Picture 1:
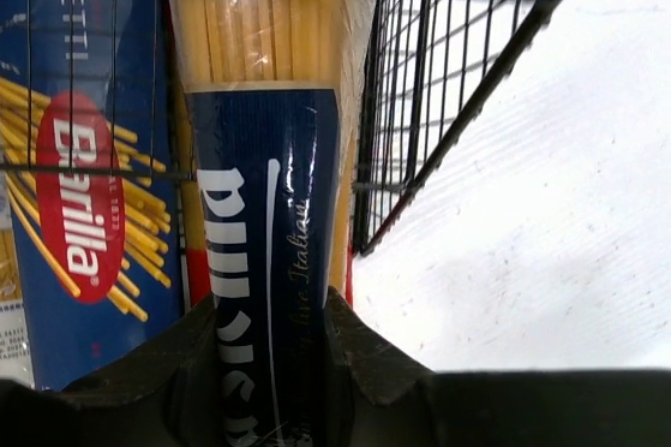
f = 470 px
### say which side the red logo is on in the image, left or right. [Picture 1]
Left

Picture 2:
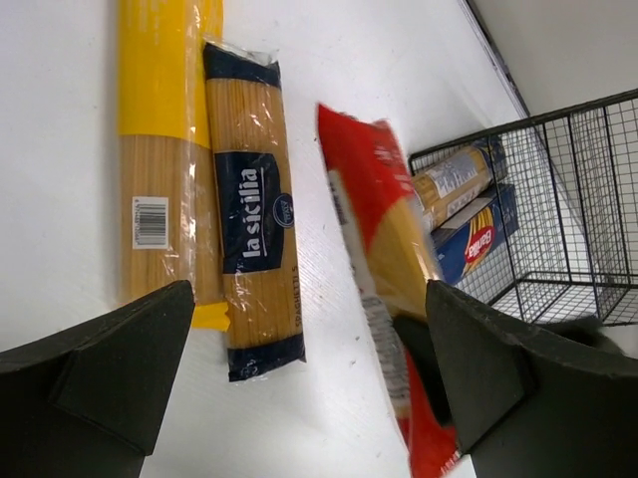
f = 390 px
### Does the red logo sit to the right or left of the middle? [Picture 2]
Right

